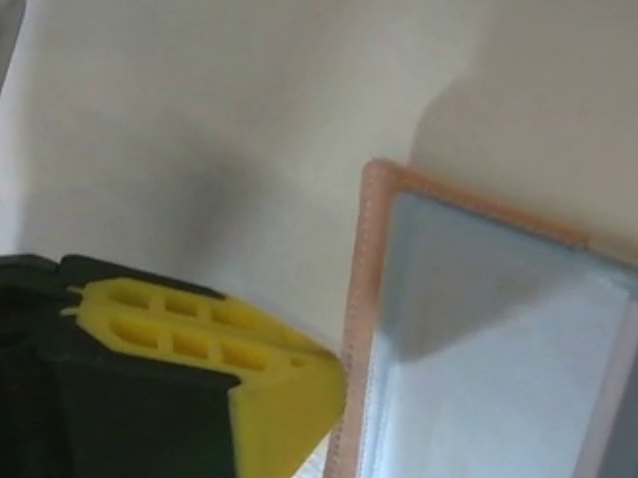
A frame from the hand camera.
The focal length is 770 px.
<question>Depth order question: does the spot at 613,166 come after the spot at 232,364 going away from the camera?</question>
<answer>No.</answer>
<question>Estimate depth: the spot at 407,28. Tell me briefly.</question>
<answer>Roughly 178 mm.</answer>
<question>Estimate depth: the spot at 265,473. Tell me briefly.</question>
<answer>164 mm, roughly.</answer>
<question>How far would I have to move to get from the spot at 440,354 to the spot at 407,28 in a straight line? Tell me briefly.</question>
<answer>My estimate is 75 mm.</answer>
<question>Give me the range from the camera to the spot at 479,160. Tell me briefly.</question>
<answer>Somewhere near 169 mm.</answer>
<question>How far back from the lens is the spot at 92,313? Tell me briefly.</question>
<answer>Roughly 170 mm.</answer>
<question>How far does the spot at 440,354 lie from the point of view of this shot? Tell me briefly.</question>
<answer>It's about 173 mm away.</answer>
